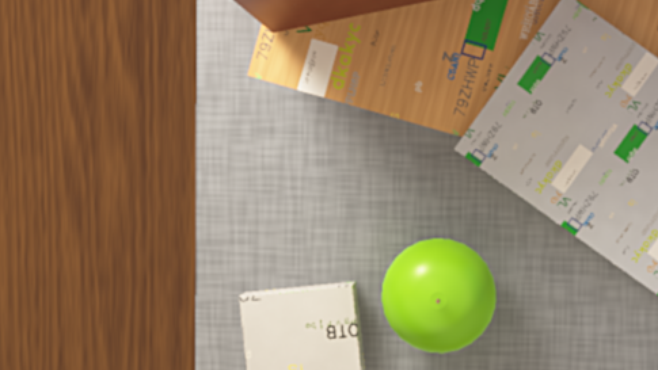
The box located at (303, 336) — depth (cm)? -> roughly 87.2 centimeters
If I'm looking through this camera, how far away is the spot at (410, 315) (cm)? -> roughly 82.4 centimeters
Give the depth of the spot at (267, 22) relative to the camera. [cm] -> roughly 85.2 centimeters
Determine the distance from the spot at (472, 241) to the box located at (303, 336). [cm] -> roughly 14.3 centimeters
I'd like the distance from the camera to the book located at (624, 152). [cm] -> roughly 86.8 centimeters
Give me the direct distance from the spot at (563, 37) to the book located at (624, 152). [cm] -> roughly 9.5 centimeters
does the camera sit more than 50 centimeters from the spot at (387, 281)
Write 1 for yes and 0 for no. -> 1
